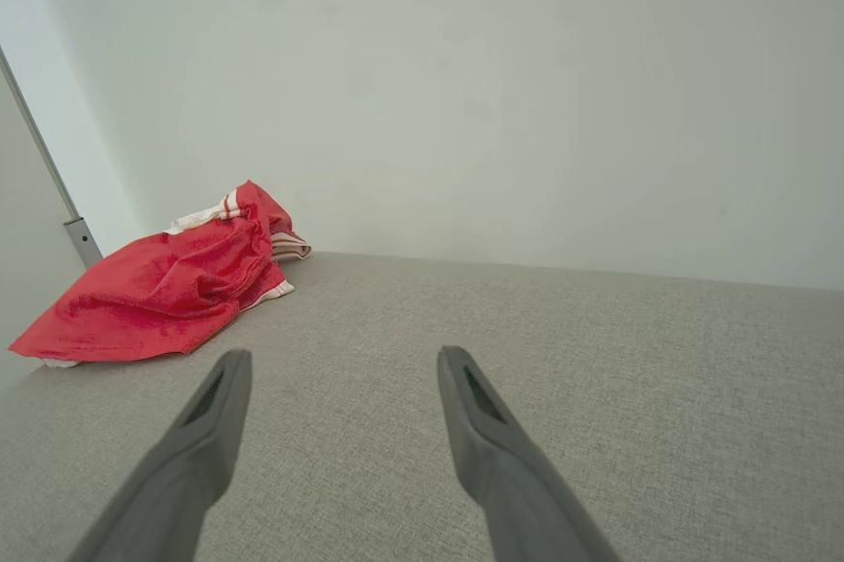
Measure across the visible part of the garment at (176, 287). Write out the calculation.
Actual size ≈ 27.7 cm
Opposite edges: (50, 363), (290, 219)
Apparent size = √((290 − 50)² + (363 − 219)²) = 280 px
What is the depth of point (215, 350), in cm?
38.5
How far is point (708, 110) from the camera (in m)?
0.432
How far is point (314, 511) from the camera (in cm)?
22.4
